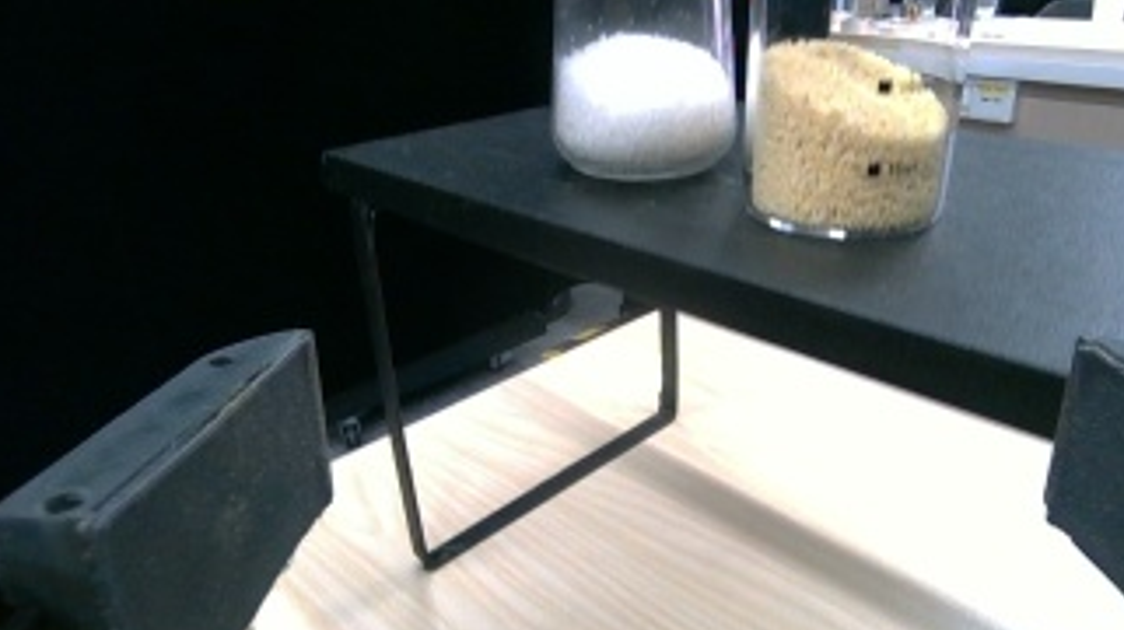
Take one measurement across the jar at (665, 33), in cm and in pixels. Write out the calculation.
Physical size ≈ 5.9 cm
Endpoints: (554, 33), (730, 33)
Apparent size = 730 - 554 = 176 px
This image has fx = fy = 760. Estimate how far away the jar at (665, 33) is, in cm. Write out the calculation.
Depth = focal length * physical size / apparent size = 760 * 5.9 / 176 = 25.5 cm
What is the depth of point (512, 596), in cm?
38.2
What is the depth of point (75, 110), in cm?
80.8
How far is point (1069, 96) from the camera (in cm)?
142.0
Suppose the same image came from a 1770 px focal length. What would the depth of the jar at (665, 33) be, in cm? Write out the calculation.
Depth = focal length * physical size / apparent size = 1770 * 5.9 / 176 = 59.3 cm
